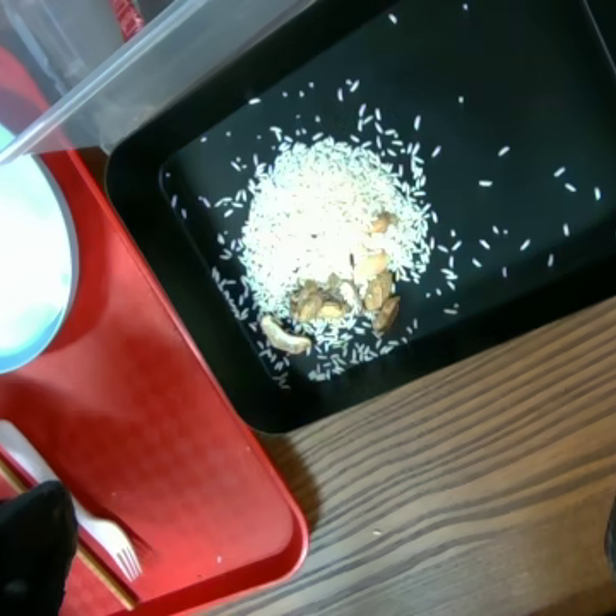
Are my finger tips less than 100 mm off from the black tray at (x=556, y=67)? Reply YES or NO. NO.
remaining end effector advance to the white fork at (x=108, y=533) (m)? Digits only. 0.239
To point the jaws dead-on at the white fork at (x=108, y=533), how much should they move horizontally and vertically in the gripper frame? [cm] left 17.9, down 26.1
